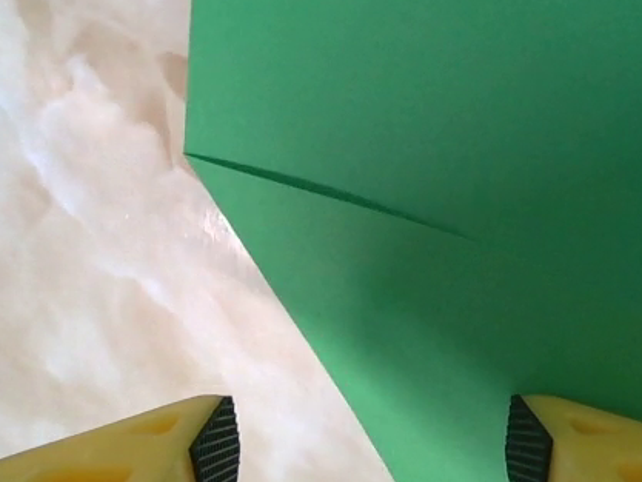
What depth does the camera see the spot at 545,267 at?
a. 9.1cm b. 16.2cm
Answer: a. 9.1cm
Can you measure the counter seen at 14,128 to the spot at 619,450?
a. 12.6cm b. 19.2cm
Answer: a. 12.6cm
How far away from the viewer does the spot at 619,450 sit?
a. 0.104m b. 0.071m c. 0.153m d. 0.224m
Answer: b. 0.071m
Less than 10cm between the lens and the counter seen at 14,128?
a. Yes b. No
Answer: b. No
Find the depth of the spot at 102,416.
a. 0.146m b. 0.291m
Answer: a. 0.146m
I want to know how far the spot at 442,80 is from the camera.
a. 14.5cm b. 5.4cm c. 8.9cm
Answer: c. 8.9cm
